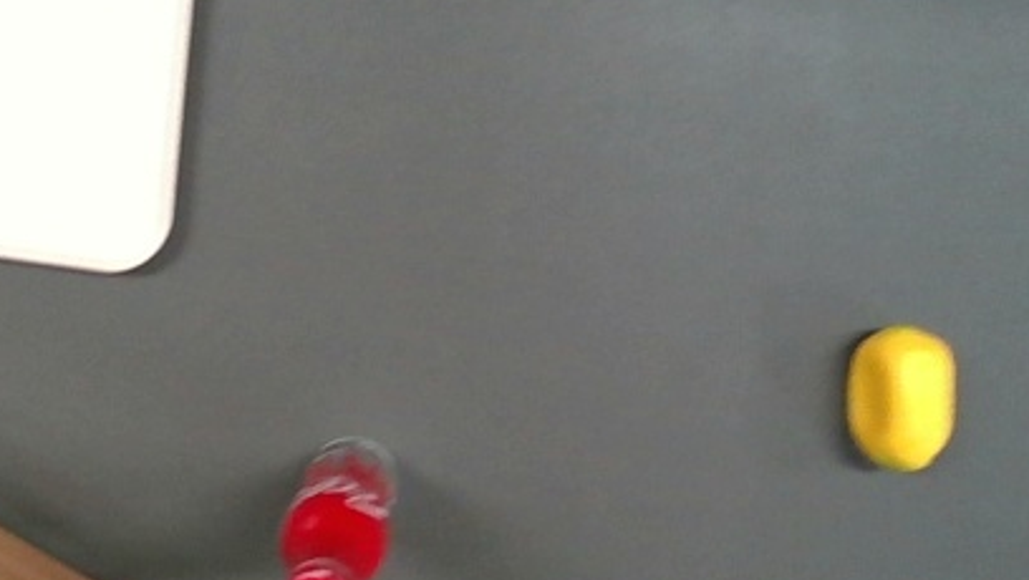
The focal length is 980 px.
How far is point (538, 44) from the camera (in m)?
0.54
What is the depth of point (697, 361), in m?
0.57
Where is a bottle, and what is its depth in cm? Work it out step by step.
Position in the image: (329, 540)
Edge pixels: (280, 534), (390, 546)
Size in the image = √((390 − 280)² + (546 − 534)²) = 111 px
True size ≈ 5.5 cm
Distance = focal length × true size ÷ size in the image = 980 × 5.5 ÷ 111 = 48.6 cm
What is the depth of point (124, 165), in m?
0.55
